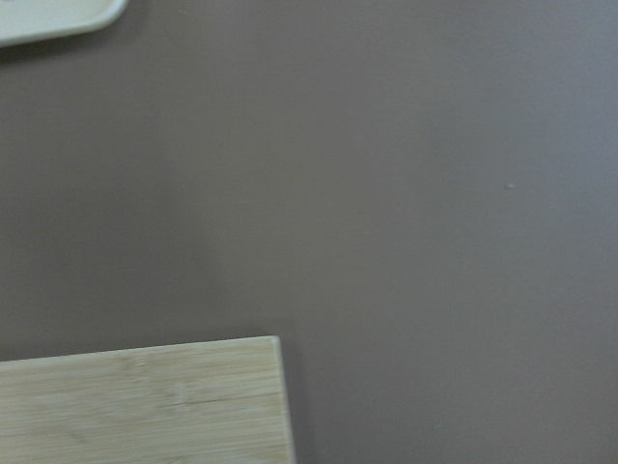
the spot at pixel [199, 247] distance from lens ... 295 mm
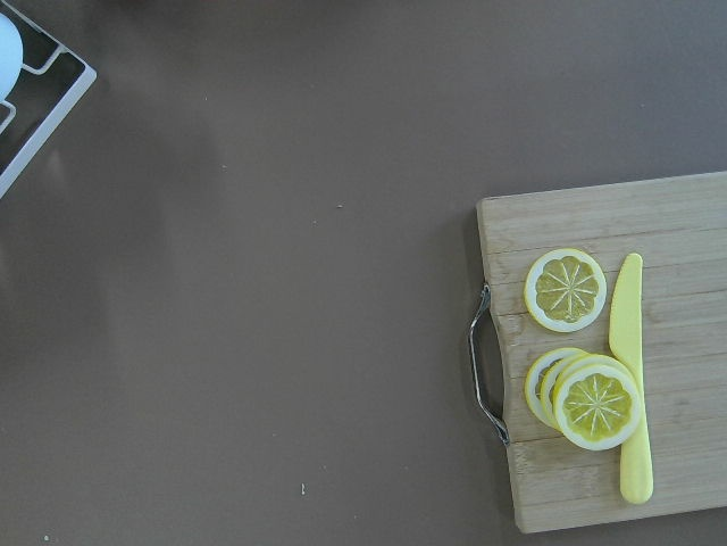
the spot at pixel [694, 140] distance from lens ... 396 mm
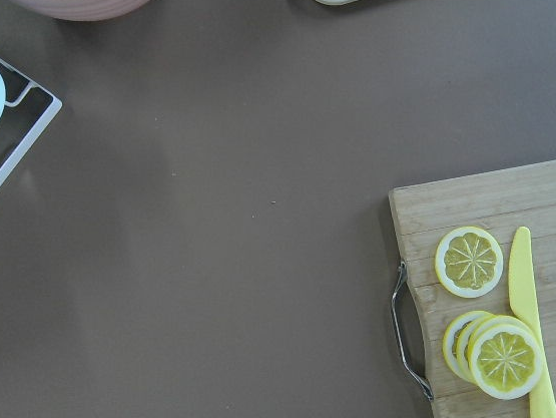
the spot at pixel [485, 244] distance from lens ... 381 mm
